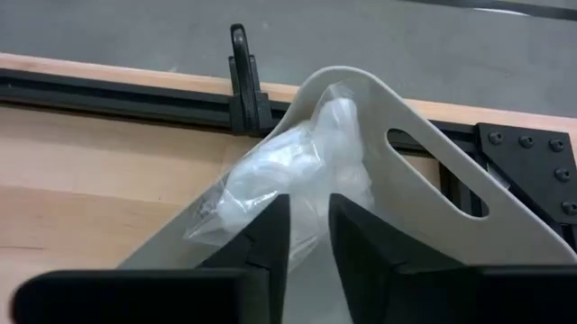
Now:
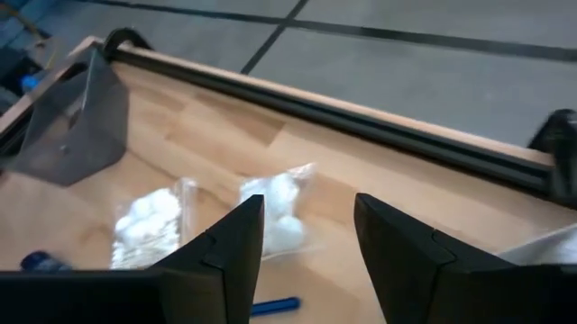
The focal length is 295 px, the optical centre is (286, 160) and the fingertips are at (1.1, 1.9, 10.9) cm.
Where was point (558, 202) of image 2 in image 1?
[246, 134]
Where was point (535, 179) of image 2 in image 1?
[220, 115]
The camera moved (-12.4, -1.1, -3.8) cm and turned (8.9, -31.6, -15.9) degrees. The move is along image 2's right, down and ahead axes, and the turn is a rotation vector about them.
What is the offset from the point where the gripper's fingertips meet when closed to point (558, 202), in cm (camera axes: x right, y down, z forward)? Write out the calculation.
Match in image 1: (246, 134)
Lens distortion: small
With the camera's turn undone = (246, 134) rotated by (-8.9, 31.6, 15.9) degrees = (417, 194)
Disparity in x = 417 - 558 = -141 px
Pixels from centre = 417 - 286 = 131 px
Depth = (focal length * move right - pixels from centre * move ahead) / disparity = (295 * (-12.4) - 131 * (-3.8)) / (-141) = (-3658 - (-497.8)) / (-141) = -3160.2 / (-141) = 22.4 cm
Right of the camera ≈ 21.0 cm
Down from the camera ≈ 3.2 cm
Offset = (right, down, depth) - fingertips = (21.0, 3.2, 22.4) - (1.1, 1.9, 10.9) = (19.9, 1.3, 11.5) cm
Is that point where the fingertips would close? no
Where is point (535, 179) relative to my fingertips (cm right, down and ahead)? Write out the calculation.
Match in image 1: (220, 115)
Lens distortion: small
With the camera's turn undone = (220, 115) rotated by (-8.9, 31.6, 15.9) degrees = (395, 168)
Disparity in x = 395 - 535 = -140 px
Pixels from centre = 395 - 286 = 109 px
Depth = (focal length * move right - pixels from centre * move ahead) / disparity = (295 * (-12.4) - 109 * (-3.8)) / (-140) = (-3658 - (-414.2)) / (-140) = -3243.8 / (-140) = 23.2 cm
Right of the camera ≈ 19.9 cm
Down from the camera ≈ 1.5 cm
Offset = (right, down, depth) - fingertips = (19.9, 1.5, 23.2) - (1.1, 1.9, 10.9) = (18.8, -0.4, 12.3) cm
Is that point where the fingertips would close? no
